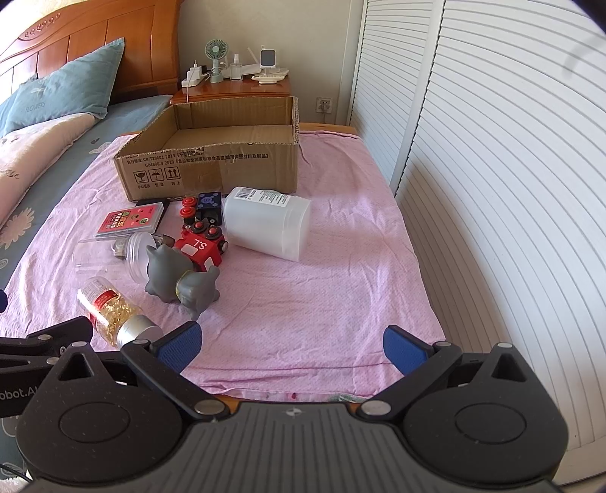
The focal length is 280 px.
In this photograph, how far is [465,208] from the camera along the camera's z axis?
46.1 cm

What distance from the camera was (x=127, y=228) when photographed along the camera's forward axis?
295 millimetres

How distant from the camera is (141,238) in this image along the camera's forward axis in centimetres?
25.0

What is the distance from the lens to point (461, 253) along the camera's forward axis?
48.3 cm

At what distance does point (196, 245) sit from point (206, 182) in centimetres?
11.6

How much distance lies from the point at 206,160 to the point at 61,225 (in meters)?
0.269

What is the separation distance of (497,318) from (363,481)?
469 mm

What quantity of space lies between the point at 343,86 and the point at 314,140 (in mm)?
1021

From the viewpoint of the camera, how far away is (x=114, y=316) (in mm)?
199

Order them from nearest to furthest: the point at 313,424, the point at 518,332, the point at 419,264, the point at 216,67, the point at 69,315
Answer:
the point at 313,424, the point at 69,315, the point at 518,332, the point at 419,264, the point at 216,67

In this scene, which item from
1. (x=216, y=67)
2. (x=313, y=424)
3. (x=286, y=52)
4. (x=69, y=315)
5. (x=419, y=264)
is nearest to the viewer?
(x=313, y=424)

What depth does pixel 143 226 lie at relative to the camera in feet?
0.970

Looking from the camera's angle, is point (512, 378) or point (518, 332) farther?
point (518, 332)

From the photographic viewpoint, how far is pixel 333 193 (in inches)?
15.28

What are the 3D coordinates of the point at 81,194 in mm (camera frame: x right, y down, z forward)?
(-372, -116, 385)

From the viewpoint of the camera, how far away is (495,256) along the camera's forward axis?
14.93 inches

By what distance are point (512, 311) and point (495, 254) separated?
10.0 centimetres

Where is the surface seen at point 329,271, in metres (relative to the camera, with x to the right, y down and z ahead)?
(0.038, 0.012, 0.295)

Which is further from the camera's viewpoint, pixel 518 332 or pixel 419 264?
pixel 419 264

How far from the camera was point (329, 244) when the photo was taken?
0.322 metres

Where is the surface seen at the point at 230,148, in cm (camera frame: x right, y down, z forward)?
(-7.5, -13.4, 31.4)

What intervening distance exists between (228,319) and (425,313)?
0.194 meters

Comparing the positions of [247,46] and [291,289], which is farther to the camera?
[247,46]
